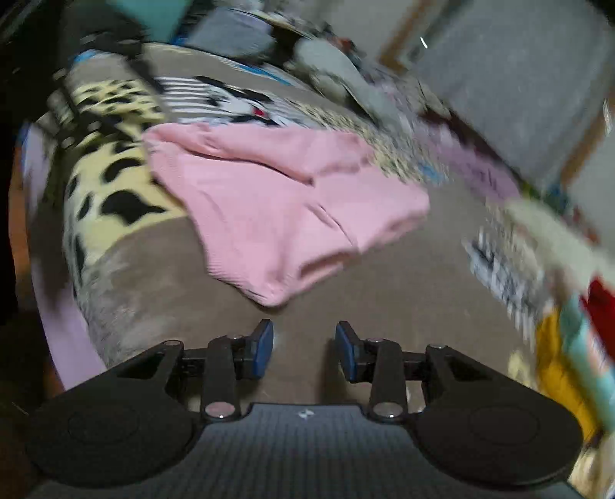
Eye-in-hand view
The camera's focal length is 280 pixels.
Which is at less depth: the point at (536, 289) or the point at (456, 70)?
The point at (536, 289).

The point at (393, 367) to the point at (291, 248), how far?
133 millimeters.

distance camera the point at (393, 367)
76 millimeters.

